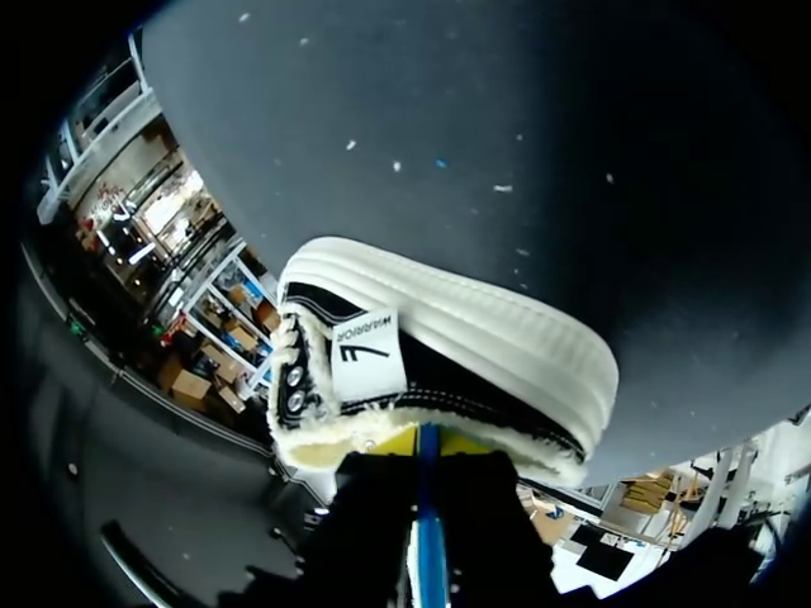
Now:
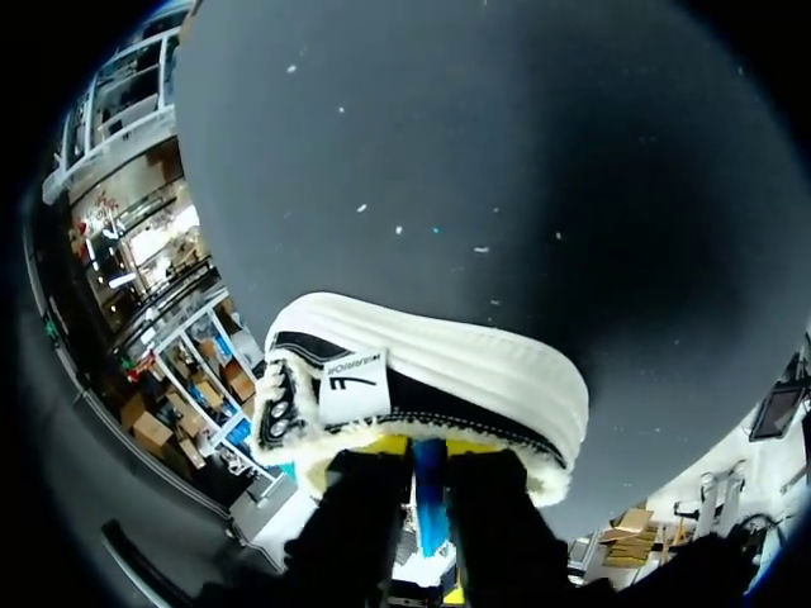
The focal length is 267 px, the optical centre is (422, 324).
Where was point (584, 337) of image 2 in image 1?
[621, 301]
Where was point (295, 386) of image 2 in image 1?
[309, 350]
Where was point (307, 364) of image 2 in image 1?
[319, 321]
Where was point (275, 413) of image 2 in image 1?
[291, 381]
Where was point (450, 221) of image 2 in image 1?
[460, 153]
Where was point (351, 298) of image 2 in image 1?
[361, 241]
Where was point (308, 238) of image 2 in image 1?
[306, 183]
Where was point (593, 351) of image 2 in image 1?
[630, 319]
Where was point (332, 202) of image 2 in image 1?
[322, 142]
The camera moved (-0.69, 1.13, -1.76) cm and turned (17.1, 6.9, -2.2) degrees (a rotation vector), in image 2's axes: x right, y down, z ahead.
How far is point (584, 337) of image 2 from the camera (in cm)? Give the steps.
Same point in image 1: (621, 301)
Lens distortion: too large to triangulate
Estimated depth ~ 9.1 cm
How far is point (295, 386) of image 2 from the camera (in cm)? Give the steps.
Same point in image 1: (309, 350)
Lens distortion: too large to triangulate
Estimated depth ~ 13.4 cm
